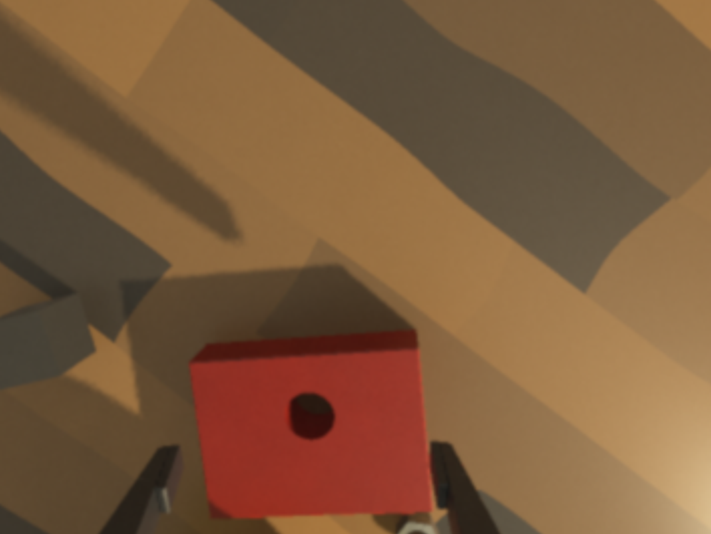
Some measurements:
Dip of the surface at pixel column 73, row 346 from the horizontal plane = 90°
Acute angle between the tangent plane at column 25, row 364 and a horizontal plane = 0°
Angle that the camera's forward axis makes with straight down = 13°
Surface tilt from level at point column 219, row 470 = 0°
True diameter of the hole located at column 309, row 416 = 0.016 metres
